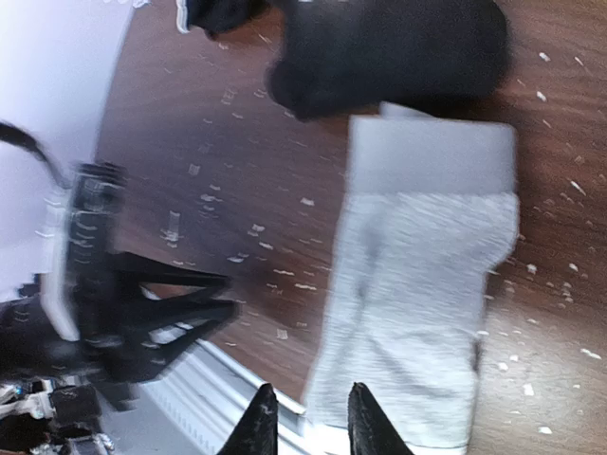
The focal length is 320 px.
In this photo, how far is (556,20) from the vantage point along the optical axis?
4.85 inches

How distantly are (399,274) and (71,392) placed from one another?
75.5 cm

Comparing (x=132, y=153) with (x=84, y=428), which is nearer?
(x=132, y=153)

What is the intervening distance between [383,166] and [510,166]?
0.07m

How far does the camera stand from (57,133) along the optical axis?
0.46m

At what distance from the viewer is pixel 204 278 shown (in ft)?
0.68

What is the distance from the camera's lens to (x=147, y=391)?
37.5 cm

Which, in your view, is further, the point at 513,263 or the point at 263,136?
the point at 263,136

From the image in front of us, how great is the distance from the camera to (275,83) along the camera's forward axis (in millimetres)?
207

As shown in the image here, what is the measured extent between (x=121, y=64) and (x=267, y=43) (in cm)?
38.2

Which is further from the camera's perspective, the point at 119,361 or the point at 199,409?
the point at 199,409

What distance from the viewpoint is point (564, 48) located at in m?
0.12

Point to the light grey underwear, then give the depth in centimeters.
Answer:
(417, 285), 15.9 centimeters

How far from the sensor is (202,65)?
305 millimetres

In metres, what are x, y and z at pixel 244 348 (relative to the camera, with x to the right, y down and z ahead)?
(-0.055, 0.107, 0.262)

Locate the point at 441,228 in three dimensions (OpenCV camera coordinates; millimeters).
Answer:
(66, 2, 151)

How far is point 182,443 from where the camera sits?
330mm

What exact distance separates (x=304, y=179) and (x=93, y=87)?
1.718 ft
